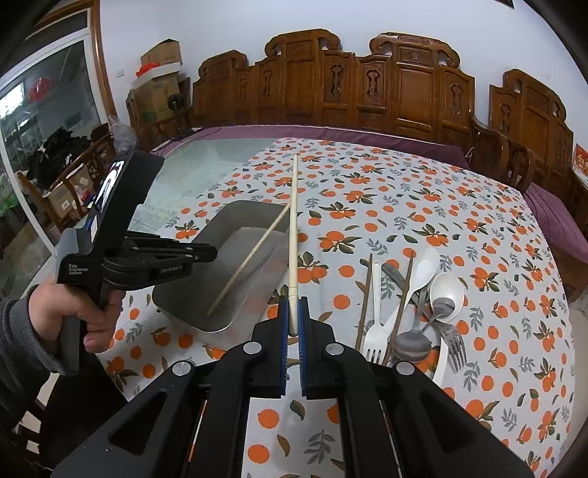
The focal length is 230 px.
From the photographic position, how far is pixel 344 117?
1.135 m

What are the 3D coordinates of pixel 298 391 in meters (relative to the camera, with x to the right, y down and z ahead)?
(0.006, 0.141, 0.193)

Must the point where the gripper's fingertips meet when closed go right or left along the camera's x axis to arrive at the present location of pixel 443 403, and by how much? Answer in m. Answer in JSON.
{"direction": "right", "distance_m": 0.044}

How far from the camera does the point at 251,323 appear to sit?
23.7 centimetres

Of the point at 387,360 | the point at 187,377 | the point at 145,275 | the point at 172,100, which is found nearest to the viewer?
the point at 187,377

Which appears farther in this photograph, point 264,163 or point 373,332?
point 264,163

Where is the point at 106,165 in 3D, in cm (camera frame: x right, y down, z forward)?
(-118.6, -52.9, 100.7)

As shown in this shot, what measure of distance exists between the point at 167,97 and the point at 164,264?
2.055 m

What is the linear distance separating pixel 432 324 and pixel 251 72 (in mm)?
1740

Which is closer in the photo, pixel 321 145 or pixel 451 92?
pixel 321 145

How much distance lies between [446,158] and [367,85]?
60.4 cm

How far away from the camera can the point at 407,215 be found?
368mm

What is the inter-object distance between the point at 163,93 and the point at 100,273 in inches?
80.87

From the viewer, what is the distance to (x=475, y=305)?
0.734 feet

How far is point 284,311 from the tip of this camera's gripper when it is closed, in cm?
2.3

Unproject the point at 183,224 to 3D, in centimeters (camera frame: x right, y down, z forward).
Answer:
(-22.1, -4.9, 41.9)

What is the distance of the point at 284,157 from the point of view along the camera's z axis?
597 millimetres

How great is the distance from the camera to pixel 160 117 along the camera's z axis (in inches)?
55.59

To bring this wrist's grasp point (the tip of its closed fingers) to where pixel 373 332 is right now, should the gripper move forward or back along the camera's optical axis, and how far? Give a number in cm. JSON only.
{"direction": "forward", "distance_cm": 8.0}

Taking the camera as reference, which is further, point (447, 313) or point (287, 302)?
point (447, 313)

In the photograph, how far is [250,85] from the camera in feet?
4.223

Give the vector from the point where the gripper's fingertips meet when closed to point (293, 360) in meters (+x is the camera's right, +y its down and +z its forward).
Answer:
(0.000, 0.082, 0.089)

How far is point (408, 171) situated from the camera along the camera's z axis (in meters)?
0.490

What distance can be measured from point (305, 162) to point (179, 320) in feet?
1.586

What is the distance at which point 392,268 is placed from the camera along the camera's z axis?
0.285m

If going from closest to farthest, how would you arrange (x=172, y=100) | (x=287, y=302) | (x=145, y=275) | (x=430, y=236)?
(x=287, y=302), (x=145, y=275), (x=430, y=236), (x=172, y=100)

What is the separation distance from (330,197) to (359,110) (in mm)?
994
